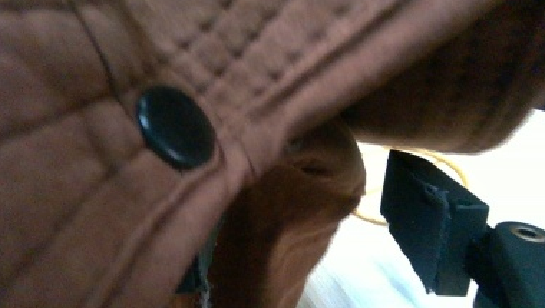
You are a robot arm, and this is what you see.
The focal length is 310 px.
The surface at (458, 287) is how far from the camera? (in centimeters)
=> 8.2 cm
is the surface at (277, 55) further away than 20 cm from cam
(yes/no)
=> No
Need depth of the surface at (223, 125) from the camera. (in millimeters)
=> 80 mm
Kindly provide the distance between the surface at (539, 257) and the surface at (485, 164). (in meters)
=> 0.391 m
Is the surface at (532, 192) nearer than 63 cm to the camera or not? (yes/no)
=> Yes
